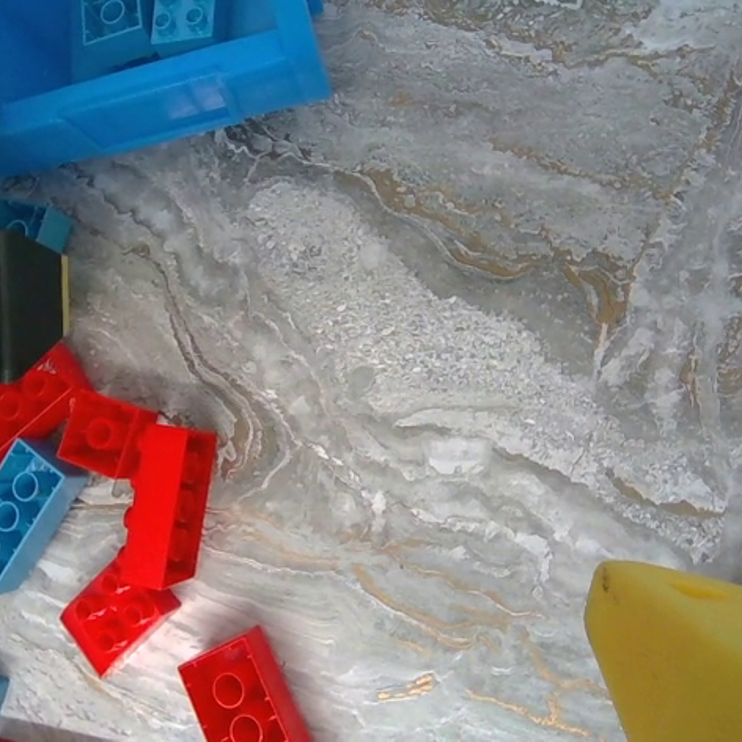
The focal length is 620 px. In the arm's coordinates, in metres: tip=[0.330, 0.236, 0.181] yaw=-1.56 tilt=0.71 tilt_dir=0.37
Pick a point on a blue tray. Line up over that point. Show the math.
Blue tray: at (18, 120)
Spot straight below the gripper: (403, 536)
Error right in the picture ≈ -0.148 m
Error up in the picture ≈ 0.177 m
Picture right, in the arm's axes = (cos(yaw), sin(yaw)) = (cos(-1.56), sin(-1.56)) = (0.011, -1.000)
Picture up, in the arm's axes = (-sin(yaw), cos(yaw)) = (1.000, 0.011)
Move = error right × picture right + error up × picture up = -0.148 × (0.011, -1.000) + 0.177 × (1.000, 0.011) = (0.175, 0.150) m
Goal = tip + move = (0.330, 0.236) + (0.175, 0.150) = (0.505, 0.386) m
Length of the move = √(0.175² + 0.150²) = 0.230 m
Lined up before moving (within 0.02 m)? 0.230 ≥ 0.02, so no
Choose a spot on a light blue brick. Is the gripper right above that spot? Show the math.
Light blue brick: at (189, 14)
Spot straight below the gripper: (403, 536)
Error right in the picture ≈ -0.080 m
Error up in the picture ≈ 0.236 m
Picture right, in the arm's axes = (cos(yaw), sin(yaw)) = (cos(-1.56), sin(-1.56)) = (0.011, -1.000)
Picture up, in the arm's axes = (-sin(yaw), cos(yaw)) = (1.000, 0.011)
Move = error right × picture right + error up × picture up = -0.080 × (0.011, -1.000) + 0.236 × (1.000, 0.011) = (0.235, 0.083) m
Goal = tip + move = (0.330, 0.236) + (0.235, 0.083) = (0.565, 0.319) m
Length of the move = √(0.235² + 0.083²) = 0.249 m
Lined up (within 0.02 m)? 0.249 ≥ 0.02, so no
